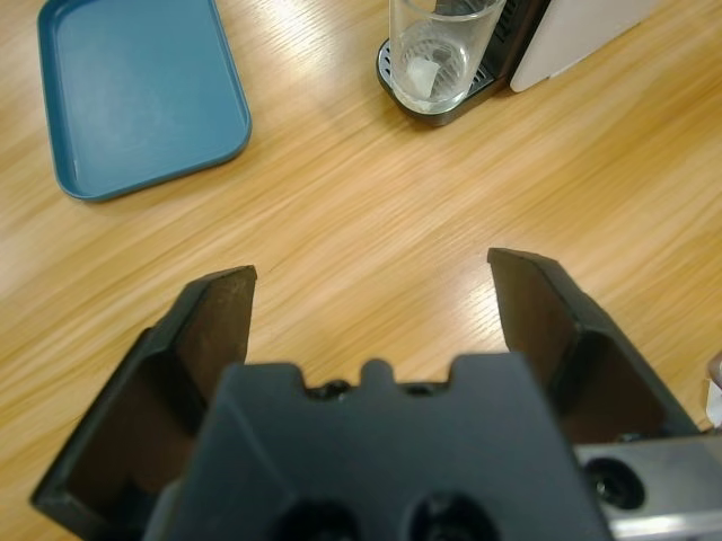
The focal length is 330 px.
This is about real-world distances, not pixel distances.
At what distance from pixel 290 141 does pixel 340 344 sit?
0.18 meters

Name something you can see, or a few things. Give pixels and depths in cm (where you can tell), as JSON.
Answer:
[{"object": "black drip tray", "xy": [395, 95], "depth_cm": 27.2}, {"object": "blue tray", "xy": [141, 91], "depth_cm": 29.8}, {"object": "clear glass tumbler", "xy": [440, 51]}]

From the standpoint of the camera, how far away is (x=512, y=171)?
285 millimetres

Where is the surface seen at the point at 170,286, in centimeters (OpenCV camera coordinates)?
(-16.0, -0.4, 27.0)

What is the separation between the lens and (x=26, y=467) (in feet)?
0.81

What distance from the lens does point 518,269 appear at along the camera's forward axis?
0.10 metres

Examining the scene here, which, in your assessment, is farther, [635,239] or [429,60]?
[635,239]

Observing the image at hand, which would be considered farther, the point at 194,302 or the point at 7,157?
the point at 7,157

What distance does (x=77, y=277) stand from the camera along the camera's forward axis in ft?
0.89

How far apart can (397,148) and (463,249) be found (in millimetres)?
105

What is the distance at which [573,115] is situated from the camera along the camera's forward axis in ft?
0.96

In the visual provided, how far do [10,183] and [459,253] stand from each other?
1.306 feet

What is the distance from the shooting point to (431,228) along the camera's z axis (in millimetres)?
277

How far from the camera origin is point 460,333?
26.3cm

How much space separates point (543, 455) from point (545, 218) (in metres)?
0.28

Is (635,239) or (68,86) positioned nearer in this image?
(635,239)

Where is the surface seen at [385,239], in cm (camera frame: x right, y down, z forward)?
(1.4, -4.4, 27.6)

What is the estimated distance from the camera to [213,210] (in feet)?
0.92
